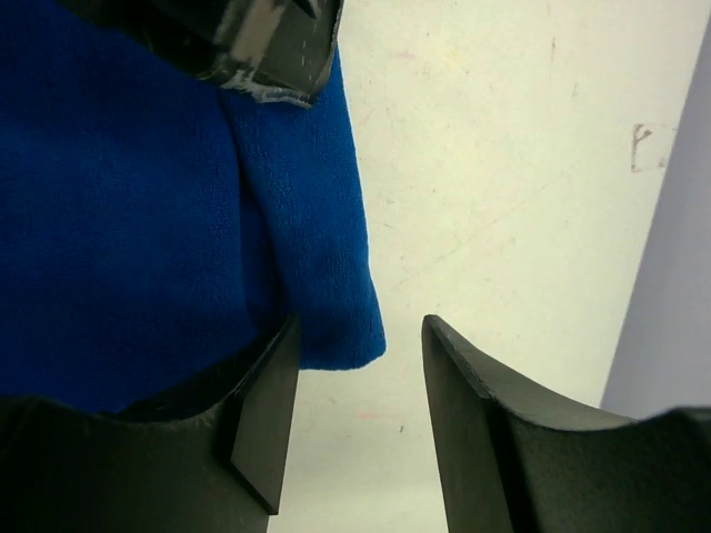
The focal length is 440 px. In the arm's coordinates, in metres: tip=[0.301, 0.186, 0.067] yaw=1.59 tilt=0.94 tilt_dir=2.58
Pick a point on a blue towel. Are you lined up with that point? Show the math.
Blue towel: at (179, 213)
Going straight down, the gripper lands at: (340, 319)
Offset right in the image ~ -0.049 m
Offset up in the image ~ 0.038 m
Image right, in the arm's axes = (cos(yaw), sin(yaw)) = (cos(1.59), sin(1.59)) = (-0.019, 1.000)
Image up, in the arm's axes = (-sin(yaw), cos(yaw)) = (-1.000, -0.019)
Move = offset right * image right + offset up * image up = -0.049 * (-0.019, 1.000) + 0.038 * (-1.000, -0.019) = (-0.037, -0.050) m
New position = tip + move = (0.301, 0.186) + (-0.037, -0.050) = (0.264, 0.136) m
Distance to move = sqrt((-0.037)**2 + (-0.050)**2) = 0.062 m
Lined up (within 0.02 m)? 0.062 >= 0.02, so no
